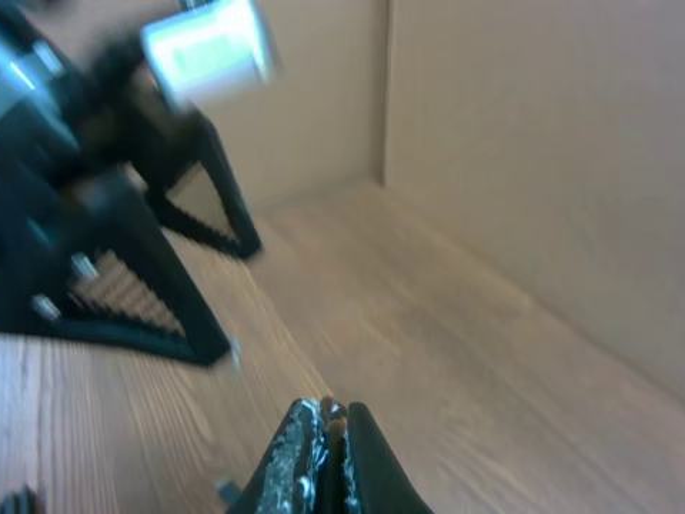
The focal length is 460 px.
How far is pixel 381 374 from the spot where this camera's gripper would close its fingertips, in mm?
579

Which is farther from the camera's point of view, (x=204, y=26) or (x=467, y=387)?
(x=467, y=387)

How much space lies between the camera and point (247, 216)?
0.256 meters

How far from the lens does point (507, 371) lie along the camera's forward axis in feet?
2.141

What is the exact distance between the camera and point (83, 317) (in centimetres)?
16.2

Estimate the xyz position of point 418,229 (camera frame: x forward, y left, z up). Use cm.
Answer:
(93.3, -15.3, 5.6)

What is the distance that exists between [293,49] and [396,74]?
20.3cm

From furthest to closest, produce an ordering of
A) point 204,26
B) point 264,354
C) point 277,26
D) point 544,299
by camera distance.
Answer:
point 277,26 > point 544,299 > point 264,354 > point 204,26

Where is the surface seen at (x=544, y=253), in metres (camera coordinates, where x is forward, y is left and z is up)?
(0.723, -0.315, 0.006)

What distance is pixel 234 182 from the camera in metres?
0.249

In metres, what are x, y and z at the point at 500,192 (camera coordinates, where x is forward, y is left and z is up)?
(0.761, -0.259, 0.107)

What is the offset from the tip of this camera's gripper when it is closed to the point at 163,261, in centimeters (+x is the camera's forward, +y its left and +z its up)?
(5.6, 5.8, 3.3)

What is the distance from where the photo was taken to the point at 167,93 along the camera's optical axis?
15.8cm

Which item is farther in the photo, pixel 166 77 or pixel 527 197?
pixel 527 197

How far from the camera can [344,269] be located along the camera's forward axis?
843 mm

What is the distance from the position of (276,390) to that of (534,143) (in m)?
0.510

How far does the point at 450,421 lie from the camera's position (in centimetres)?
59.3

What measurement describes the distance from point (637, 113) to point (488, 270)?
358mm

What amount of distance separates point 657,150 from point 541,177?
0.550 ft

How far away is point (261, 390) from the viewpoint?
0.642m

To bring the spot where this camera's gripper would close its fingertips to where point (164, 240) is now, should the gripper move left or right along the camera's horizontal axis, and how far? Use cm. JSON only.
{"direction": "left", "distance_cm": 5.8}

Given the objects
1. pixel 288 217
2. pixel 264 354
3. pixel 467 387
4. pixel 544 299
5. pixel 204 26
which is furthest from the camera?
pixel 288 217

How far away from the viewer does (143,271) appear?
0.151m

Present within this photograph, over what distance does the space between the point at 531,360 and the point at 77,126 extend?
25.59 inches

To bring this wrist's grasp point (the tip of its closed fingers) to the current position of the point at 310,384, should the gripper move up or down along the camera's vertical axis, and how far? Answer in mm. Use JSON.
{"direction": "down", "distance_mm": 144}

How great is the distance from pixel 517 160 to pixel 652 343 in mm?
315

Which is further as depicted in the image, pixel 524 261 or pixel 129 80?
pixel 524 261
